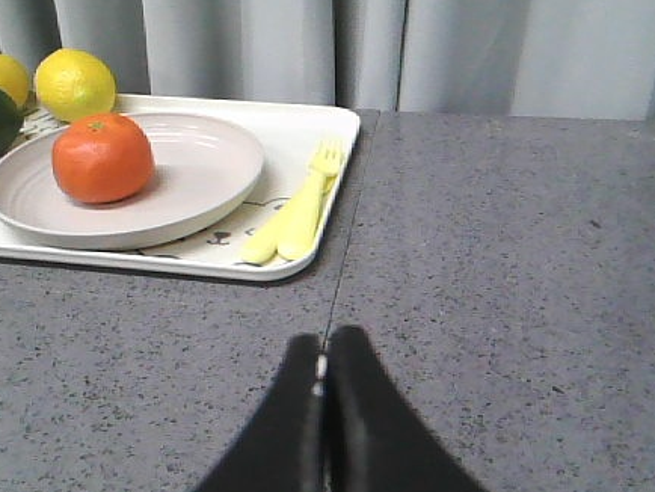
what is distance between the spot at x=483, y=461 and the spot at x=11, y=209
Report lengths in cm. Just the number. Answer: 37.2
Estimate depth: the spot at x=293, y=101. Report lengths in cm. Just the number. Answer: 71.6
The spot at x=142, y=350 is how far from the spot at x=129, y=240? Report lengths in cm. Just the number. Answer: 8.8
